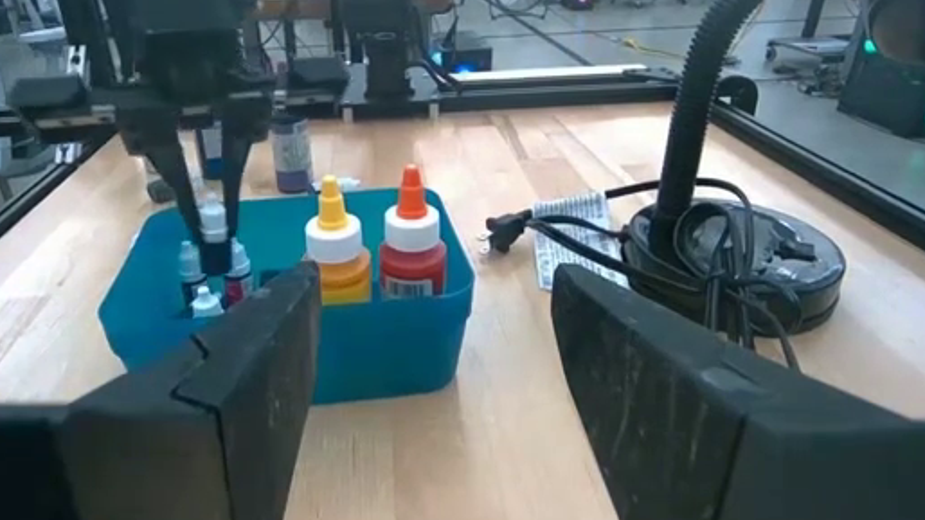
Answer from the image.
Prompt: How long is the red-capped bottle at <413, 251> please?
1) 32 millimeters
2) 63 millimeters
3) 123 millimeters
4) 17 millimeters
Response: 2) 63 millimeters

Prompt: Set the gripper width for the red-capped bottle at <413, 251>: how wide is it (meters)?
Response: 0.025 meters

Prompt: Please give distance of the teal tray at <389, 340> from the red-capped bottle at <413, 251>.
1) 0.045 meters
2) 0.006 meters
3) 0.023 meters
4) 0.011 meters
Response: 1) 0.045 meters

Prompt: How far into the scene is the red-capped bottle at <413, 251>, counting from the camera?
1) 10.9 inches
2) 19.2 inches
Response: 1) 10.9 inches

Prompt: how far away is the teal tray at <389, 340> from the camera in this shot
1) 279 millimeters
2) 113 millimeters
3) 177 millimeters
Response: 1) 279 millimeters

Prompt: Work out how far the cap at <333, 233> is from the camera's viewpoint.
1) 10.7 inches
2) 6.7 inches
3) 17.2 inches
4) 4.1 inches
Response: 1) 10.7 inches

